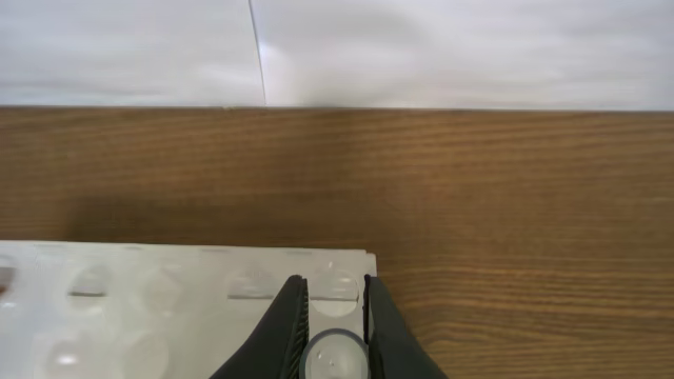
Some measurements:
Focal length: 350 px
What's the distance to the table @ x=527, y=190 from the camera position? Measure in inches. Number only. 10.2
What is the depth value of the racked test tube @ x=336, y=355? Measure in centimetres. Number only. 7.4
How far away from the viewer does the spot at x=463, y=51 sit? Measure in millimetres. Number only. 242
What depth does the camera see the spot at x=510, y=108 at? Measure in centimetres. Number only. 29.7
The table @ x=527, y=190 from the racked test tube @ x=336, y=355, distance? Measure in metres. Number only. 0.237
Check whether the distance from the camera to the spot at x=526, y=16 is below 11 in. yep
